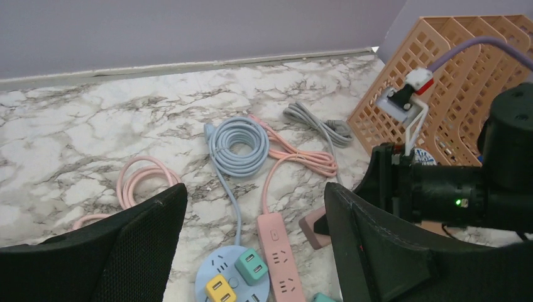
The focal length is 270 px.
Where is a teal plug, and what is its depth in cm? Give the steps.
Position in the image: (252, 268)
Opposite edges: (241, 254), (260, 278)
Apparent size = sqrt((260 - 241)^2 + (278 - 254)^2) = 31 px
True size ≈ 4.0 cm
Depth = focal length * true size / apparent size = 270 * 4.0 / 31 = 34.8 cm
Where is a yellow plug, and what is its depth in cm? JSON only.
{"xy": [215, 285], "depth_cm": 34.6}
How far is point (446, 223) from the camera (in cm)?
25.2
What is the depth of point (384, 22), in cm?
83.9
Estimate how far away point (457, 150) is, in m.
0.633
